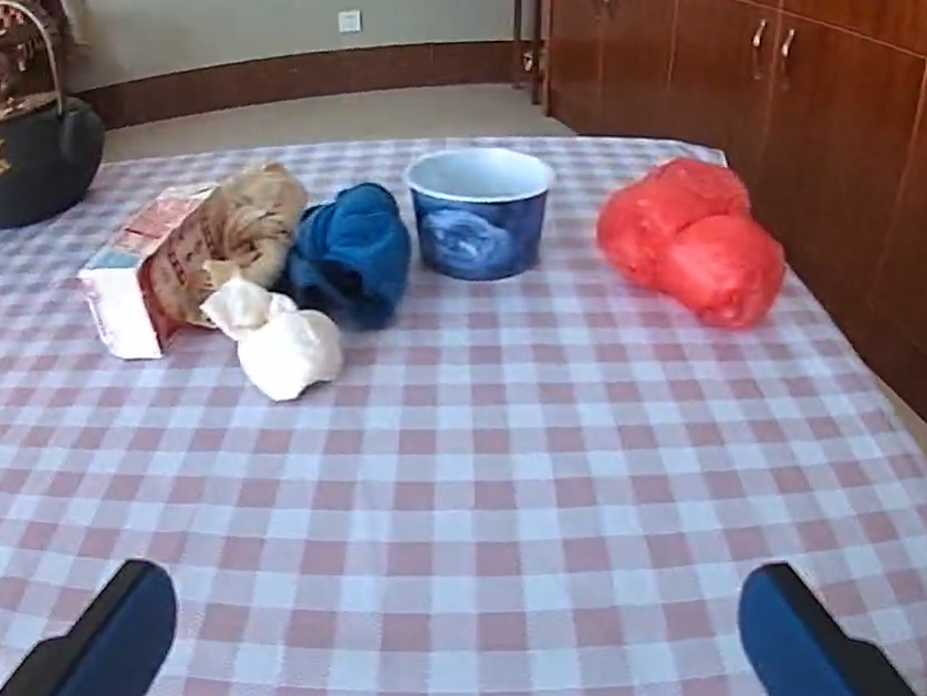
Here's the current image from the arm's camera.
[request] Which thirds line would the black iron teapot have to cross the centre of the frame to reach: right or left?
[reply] Right.
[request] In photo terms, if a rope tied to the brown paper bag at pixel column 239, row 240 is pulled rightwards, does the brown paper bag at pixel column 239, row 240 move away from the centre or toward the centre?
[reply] Toward the centre.
